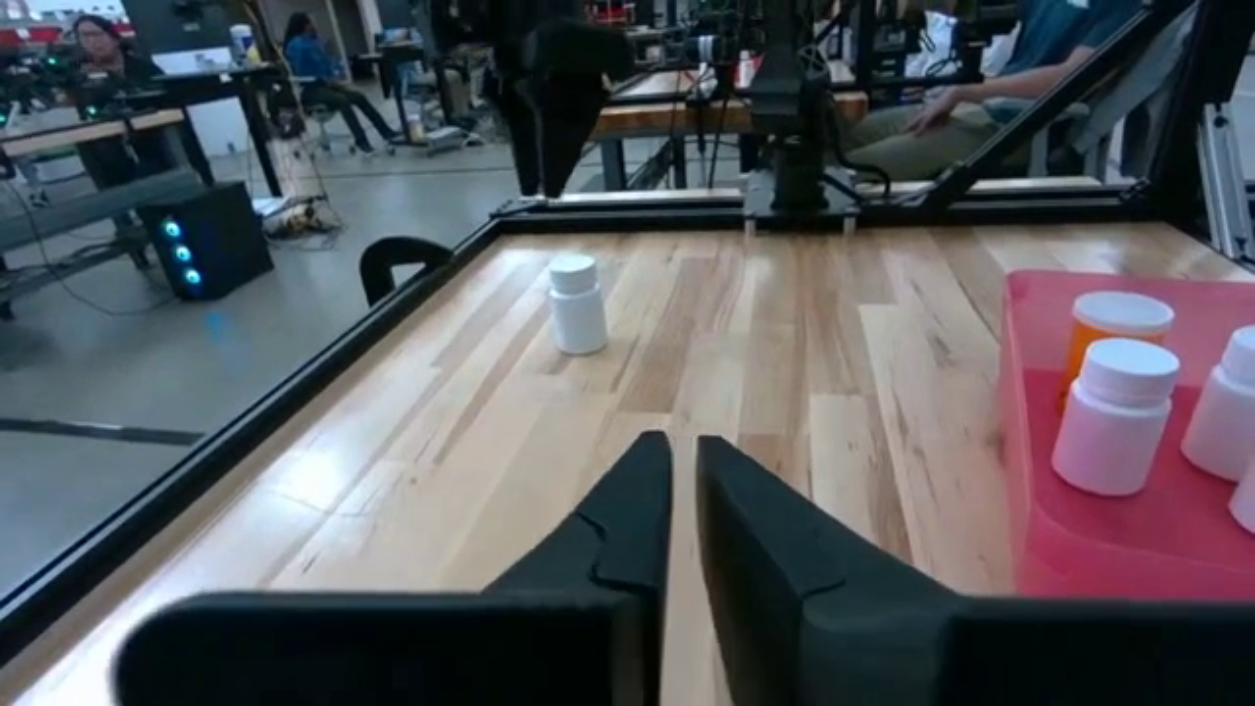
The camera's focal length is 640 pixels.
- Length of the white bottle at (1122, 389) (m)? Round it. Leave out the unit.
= 0.08
